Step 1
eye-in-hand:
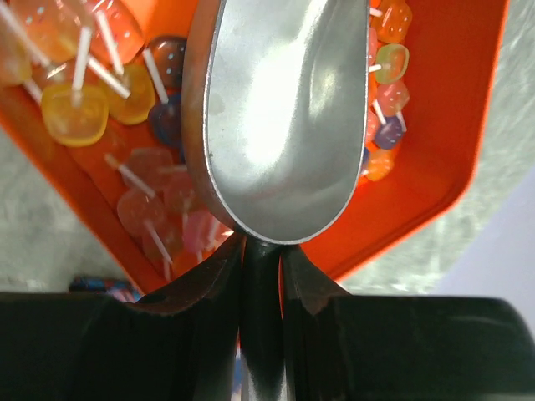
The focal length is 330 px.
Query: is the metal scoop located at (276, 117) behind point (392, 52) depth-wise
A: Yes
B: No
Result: B: No
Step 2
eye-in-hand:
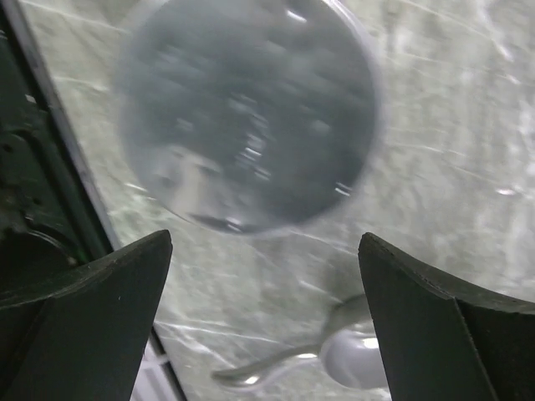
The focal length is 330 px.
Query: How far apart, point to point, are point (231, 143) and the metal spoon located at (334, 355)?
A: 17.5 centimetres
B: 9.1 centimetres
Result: A: 17.5 centimetres
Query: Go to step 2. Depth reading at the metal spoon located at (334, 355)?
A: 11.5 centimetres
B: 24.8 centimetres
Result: B: 24.8 centimetres
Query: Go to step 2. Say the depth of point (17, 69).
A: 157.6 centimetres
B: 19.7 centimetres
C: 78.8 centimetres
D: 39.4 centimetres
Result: B: 19.7 centimetres
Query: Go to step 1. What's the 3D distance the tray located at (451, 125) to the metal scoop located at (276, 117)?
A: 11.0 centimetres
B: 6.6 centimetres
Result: A: 11.0 centimetres
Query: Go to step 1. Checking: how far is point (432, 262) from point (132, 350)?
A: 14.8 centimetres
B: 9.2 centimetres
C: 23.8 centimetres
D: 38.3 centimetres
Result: D: 38.3 centimetres
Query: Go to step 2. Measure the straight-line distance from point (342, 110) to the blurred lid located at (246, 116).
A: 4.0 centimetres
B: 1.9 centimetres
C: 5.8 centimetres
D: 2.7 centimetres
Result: C: 5.8 centimetres
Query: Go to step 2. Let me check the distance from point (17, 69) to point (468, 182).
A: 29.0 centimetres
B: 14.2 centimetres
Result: A: 29.0 centimetres
